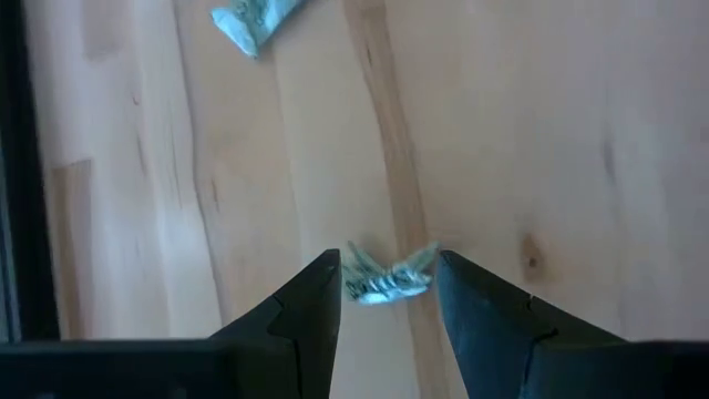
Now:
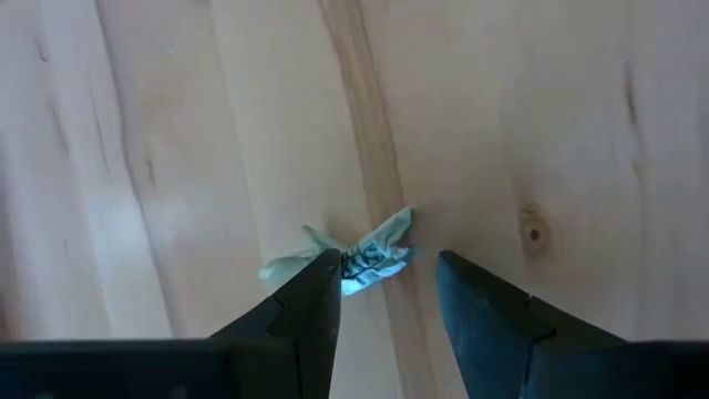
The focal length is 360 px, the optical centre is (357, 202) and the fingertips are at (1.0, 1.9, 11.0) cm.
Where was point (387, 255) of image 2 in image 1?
[413, 279]
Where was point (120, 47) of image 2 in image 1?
[198, 95]
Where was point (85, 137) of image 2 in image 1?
[162, 163]
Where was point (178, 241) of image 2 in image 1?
[234, 250]
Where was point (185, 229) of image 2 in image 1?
[241, 241]
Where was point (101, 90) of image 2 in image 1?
[179, 127]
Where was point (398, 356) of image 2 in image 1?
[416, 364]
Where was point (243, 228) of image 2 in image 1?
[290, 243]
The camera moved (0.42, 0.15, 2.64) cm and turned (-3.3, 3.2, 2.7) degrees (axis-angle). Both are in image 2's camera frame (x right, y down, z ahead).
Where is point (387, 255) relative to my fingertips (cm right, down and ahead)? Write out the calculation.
Match in image 1: (413, 279)
Lens distortion: small
Corrected for the turn = (413, 279) rotated by (3.3, -3.2, -2.7) degrees = (395, 255)
Shift in x = 395 − 387 = 8 px, too small to triangulate
Estimated depth ≈ 10.8 cm
Right of the camera = (x − centre x) × depth ÷ focal length = (387 − 357) × 10.8 ÷ 360 = 0.9 cm
Down from the camera = (y − centre y) × depth ÷ focal length = (255 − 202) × 10.8 ÷ 360 = 1.6 cm
Offset = (right, down, depth) − fingertips = (0.9, 1.6, 10.8) − (1.0, 1.9, 11.0) = (-0.1, -0.3, -0.2) cm
Between the fingers? yes
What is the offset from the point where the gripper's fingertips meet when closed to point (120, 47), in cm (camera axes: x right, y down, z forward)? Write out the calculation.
Match in image 1: (198, 95)
Lens distortion: small
Corrected for the turn = (198, 95) rotated by (3.3, -3.2, -2.7) degrees = (164, 77)
Shift in x = 164 − 120 = 44 px
Pixels from centre = 164 − 357 = -193 px
Depth = (focal length × move right − pixels from centre × move ahead) ÷ shift = (360 × 0.42 − (-193) × 2.64) ÷ 44 = (151.2 − (-509.52)) ÷ 44 = 660.72 ÷ 44 = 15.0 cm
Right of the camera ≈ -10.0 cm
Down from the camera ≈ -6.6 cm
Offset = (right, down, depth) − fingertips = (-10.0, -6.6, 15.0) − (1.0, 1.9, 11.0) = (-11.0, -8.5, 4.0) cm
Between the fingers? no
